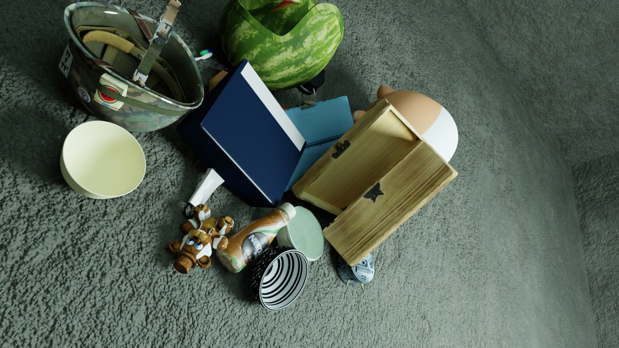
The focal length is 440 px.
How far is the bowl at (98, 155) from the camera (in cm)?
66.6
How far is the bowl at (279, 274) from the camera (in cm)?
83.8
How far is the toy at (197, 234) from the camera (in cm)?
75.3
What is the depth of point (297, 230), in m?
0.889
